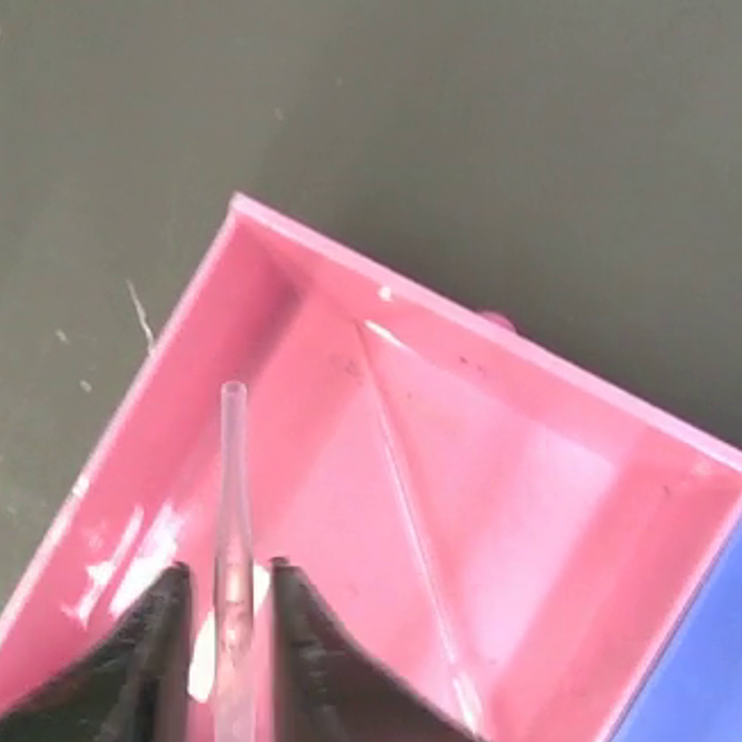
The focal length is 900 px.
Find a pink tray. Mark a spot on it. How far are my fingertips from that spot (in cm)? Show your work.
Where the fingertips would meet: pixel (230, 586), depth ≈ 14.9 cm
Pink tray: pixel (510, 526), depth ≈ 28.9 cm
Forward = object depth − fingertip depth = 28.9 − 14.9 = 14.0 cm
Right of the fingertips ≈ 8.7 cm
Down from the fingertips ≈ 0.0 cm
Distance = √(forward² + right² + down²) = √(14.0² + 8.7² + 0.0²) = 16.5 cm
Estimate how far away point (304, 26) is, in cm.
31.7
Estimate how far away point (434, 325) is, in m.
0.244
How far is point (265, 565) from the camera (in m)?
0.305
